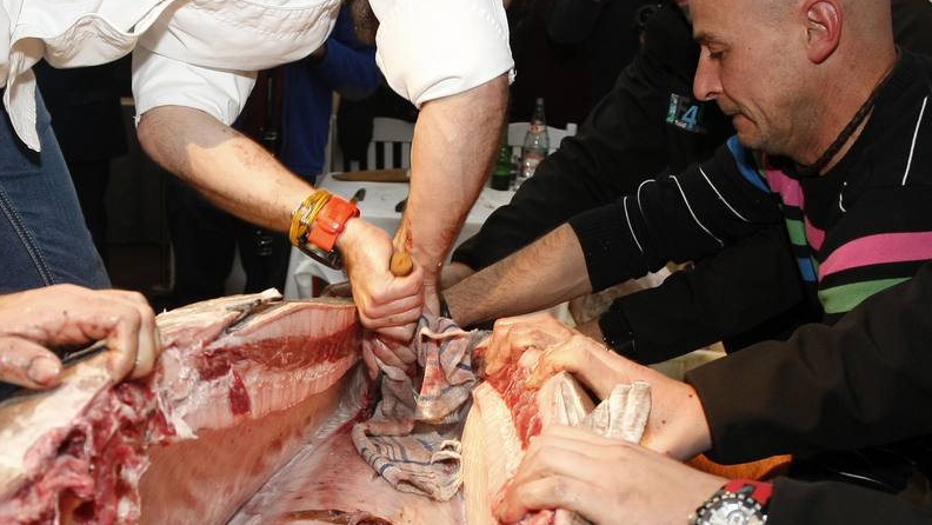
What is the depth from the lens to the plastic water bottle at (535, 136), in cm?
489.8
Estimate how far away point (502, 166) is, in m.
4.656
